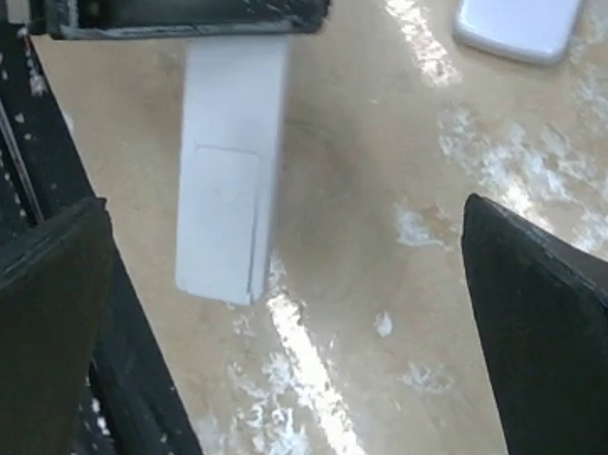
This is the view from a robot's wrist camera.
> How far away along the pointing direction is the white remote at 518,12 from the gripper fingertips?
~15.9 centimetres
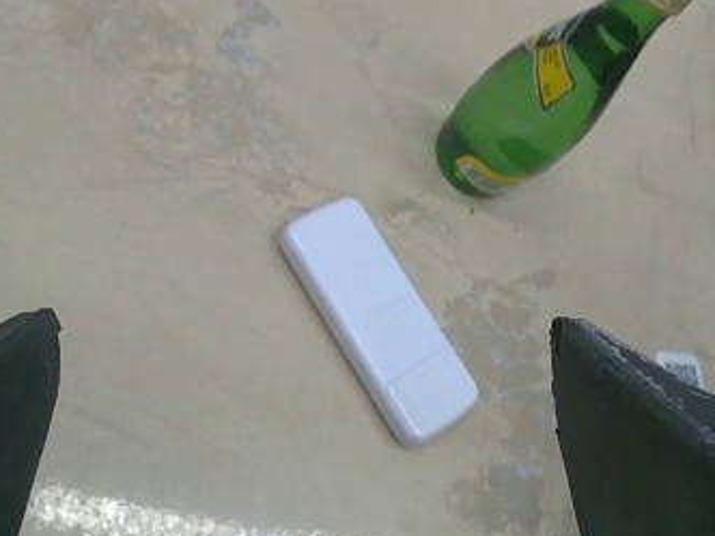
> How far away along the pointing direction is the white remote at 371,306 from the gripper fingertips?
~17.1 centimetres
